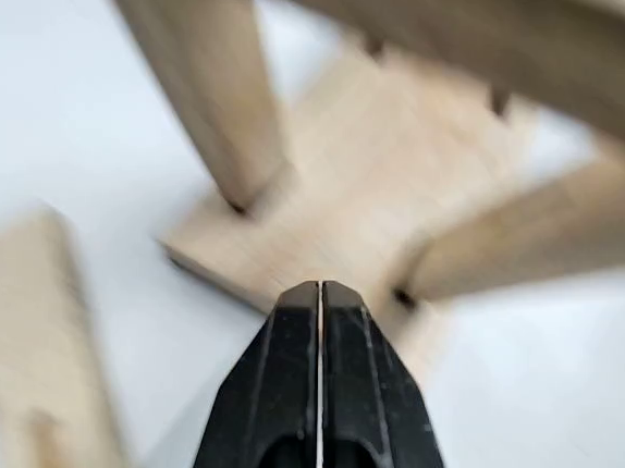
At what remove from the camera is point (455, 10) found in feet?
0.181

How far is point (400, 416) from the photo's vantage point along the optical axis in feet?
0.180

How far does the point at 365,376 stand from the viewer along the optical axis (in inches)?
2.34

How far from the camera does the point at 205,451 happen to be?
53 millimetres

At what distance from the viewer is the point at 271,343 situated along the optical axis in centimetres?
6.5

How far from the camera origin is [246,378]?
0.059m
